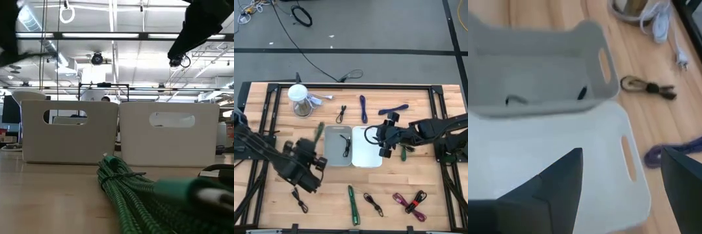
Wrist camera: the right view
Q1. Tell me whether the jaws would still fall short of the white bin at pixel (527, 165) once pushed 0.29 m along their axis. Answer yes or no.
A1. No.

Q2. Sideways move to line up with the white bin at pixel (527, 165), please.
A2. Left 0.108 m.

Q3. Gripper-frame vertical error to the white bin at pixel (527, 165)?
A3. Down 0.094 m.

